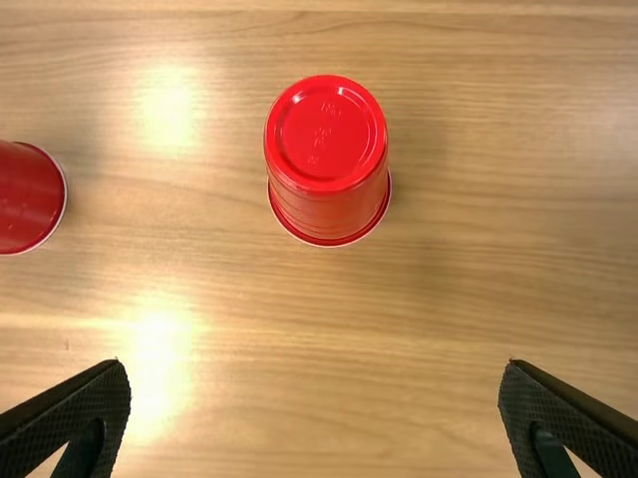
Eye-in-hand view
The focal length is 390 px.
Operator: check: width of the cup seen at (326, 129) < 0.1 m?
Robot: Yes
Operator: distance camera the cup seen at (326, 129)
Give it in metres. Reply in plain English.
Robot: It's roughly 0.193 m from the lens.
